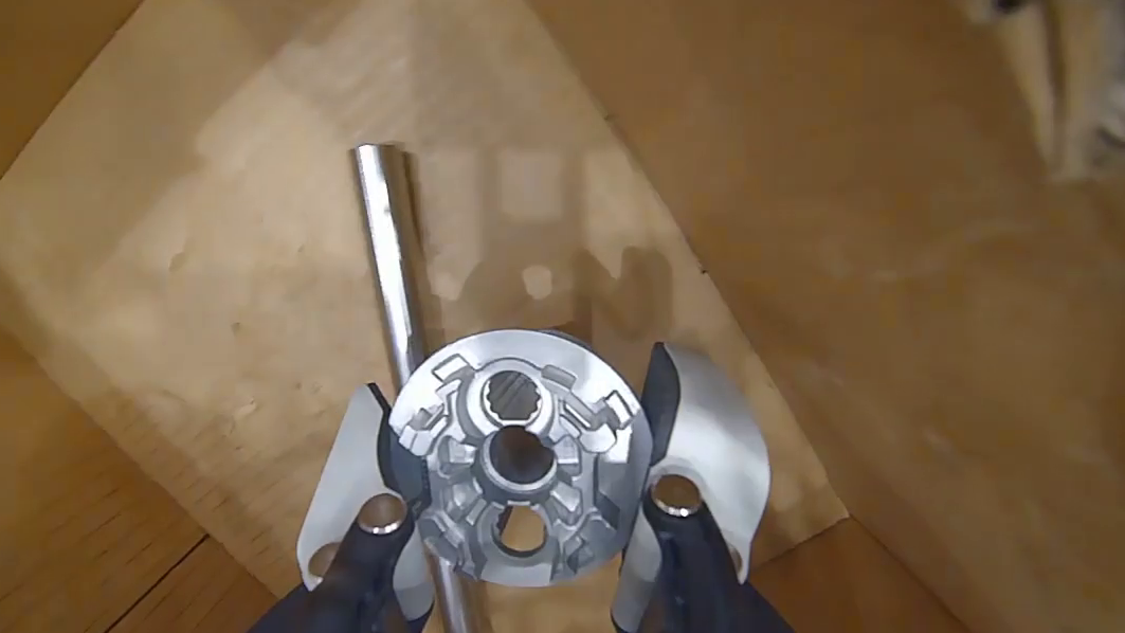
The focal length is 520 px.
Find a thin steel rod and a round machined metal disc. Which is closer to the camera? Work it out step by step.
Thin steel rod: at (395, 258), depth: about 15.9 cm
Round machined metal disc: at (516, 467), depth: about 10.4 cm
Compare the depths: 10.4 < 15.9
Answer: round machined metal disc
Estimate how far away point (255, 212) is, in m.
0.169
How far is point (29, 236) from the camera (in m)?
0.172
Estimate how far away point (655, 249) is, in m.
0.167
